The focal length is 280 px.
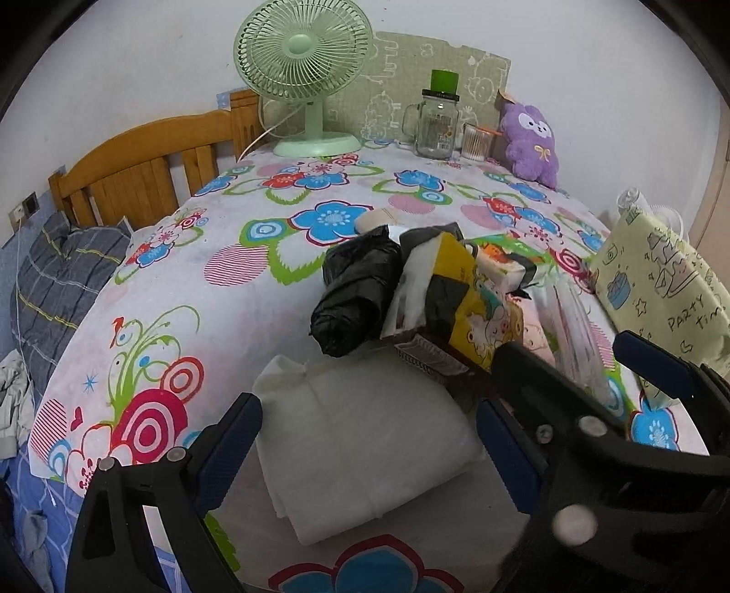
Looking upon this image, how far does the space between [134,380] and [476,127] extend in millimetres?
669

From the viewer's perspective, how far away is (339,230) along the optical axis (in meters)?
0.246

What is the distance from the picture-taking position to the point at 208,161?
54.2cm

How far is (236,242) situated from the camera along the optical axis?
0.229m

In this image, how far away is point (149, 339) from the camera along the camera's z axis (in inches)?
5.87

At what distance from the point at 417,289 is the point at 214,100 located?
733 mm

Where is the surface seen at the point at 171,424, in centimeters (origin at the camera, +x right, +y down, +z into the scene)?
(-10.4, 5.6, 11.4)

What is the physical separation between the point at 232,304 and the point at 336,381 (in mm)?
101

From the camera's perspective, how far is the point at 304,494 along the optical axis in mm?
92

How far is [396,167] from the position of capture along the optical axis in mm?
400

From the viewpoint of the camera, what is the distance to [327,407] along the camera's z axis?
116mm

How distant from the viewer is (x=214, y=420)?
121mm

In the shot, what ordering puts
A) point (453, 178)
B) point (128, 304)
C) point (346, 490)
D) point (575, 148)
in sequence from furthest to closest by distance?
point (575, 148), point (453, 178), point (128, 304), point (346, 490)

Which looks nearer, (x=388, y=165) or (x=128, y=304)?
(x=128, y=304)

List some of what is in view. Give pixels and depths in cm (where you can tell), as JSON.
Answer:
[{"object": "folded white cloth", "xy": [365, 456], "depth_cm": 10.3}, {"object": "wooden headboard", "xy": [136, 168]}, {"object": "green fan", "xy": [300, 59]}, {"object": "yellow cartoon pack", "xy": [466, 303], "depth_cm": 10.9}, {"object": "glass jar", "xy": [435, 122]}, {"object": "black bag roll", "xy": [356, 297], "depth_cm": 11.3}]

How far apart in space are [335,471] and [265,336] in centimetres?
9.2

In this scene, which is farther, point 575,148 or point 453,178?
point 575,148

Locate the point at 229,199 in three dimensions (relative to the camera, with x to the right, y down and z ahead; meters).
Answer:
(-0.174, -0.151, 0.299)
